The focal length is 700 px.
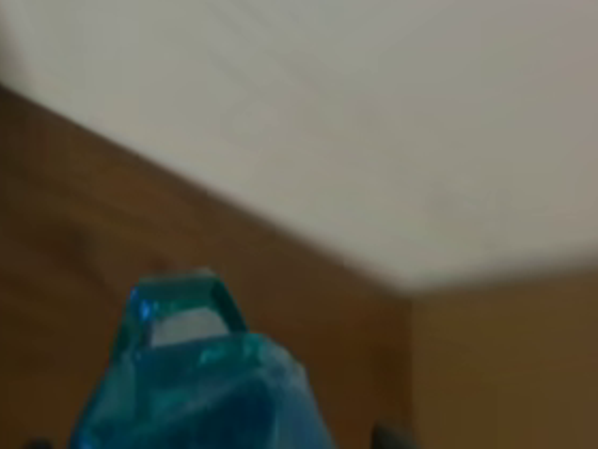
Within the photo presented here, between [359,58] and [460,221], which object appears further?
[460,221]

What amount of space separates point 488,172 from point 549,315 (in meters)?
0.256

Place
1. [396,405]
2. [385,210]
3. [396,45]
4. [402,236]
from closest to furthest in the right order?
[396,45], [385,210], [402,236], [396,405]

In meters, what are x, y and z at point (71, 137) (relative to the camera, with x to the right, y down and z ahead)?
(-0.143, -0.055, 0.422)

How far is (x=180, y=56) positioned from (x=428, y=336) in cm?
47.1

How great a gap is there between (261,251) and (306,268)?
0.065 m

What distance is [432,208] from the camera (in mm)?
548

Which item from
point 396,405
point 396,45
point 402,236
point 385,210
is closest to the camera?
point 396,45

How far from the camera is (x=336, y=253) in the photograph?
2.090 ft

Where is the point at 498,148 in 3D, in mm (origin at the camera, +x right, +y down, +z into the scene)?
(124, -48, 462)

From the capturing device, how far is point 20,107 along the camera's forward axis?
393 mm

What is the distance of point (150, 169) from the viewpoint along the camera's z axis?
0.479 m

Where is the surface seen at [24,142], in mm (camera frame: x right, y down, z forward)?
(-162, -49, 391)

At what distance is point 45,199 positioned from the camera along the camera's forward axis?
0.398 m

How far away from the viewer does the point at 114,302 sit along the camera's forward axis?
1.410 ft

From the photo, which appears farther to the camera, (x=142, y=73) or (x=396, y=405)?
(x=396, y=405)

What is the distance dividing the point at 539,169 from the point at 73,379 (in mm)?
334

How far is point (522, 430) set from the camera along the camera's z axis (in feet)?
2.229

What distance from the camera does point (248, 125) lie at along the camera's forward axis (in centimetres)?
42.8

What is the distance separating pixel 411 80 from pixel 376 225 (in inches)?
8.13

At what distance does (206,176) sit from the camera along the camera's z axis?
49.4 cm

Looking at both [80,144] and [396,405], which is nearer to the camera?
[80,144]
